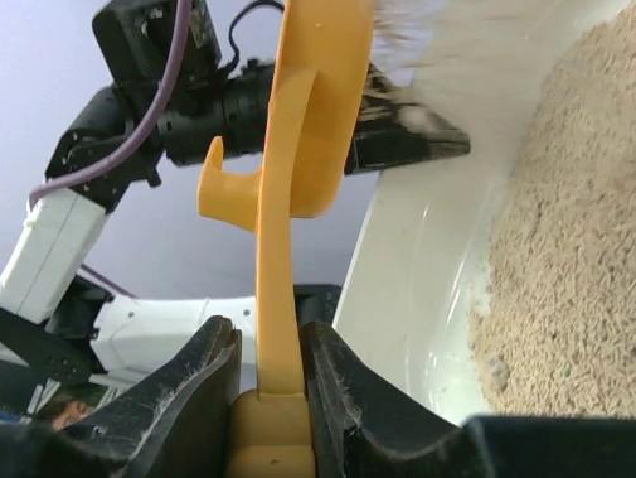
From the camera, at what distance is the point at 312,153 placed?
186mm

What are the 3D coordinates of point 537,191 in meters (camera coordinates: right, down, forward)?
(0.141, -0.031, 0.366)

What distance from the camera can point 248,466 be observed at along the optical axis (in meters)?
0.090

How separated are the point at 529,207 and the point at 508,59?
9.8cm

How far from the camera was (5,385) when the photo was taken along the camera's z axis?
964 mm

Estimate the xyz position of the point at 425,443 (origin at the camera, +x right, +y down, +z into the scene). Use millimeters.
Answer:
(13, 26, 69)

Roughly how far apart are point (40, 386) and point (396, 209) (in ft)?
2.828

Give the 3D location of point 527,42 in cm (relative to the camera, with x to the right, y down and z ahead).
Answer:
(13.4, -12.6, 36.7)

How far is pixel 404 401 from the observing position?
8.9 cm

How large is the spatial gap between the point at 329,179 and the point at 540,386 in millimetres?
208

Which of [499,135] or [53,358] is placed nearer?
[499,135]

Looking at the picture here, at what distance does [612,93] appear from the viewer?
32.4 centimetres

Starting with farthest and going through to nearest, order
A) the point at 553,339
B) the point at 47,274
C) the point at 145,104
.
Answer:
the point at 47,274 → the point at 145,104 → the point at 553,339

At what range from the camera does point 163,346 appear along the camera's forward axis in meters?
0.526

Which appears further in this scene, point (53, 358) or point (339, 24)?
point (53, 358)

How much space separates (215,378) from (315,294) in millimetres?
440

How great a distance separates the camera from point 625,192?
0.995 feet

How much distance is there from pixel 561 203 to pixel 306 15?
232 millimetres

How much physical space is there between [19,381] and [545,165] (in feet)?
3.203

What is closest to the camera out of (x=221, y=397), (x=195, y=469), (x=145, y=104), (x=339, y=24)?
(x=195, y=469)

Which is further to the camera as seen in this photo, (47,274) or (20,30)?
(20,30)

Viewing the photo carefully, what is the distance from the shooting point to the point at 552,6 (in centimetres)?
35.7

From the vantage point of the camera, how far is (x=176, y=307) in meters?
0.544
